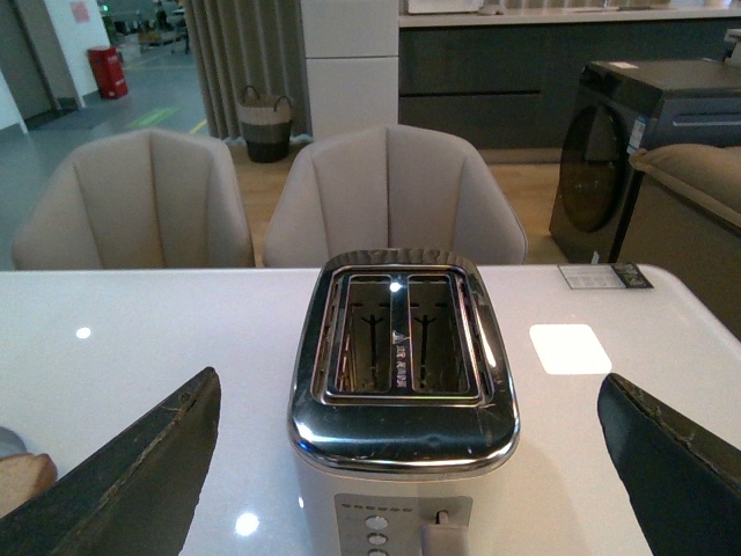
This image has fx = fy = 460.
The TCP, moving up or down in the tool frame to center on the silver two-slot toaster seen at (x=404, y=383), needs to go 14.1cm down.
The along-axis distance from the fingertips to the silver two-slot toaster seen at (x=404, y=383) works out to 15.5cm.
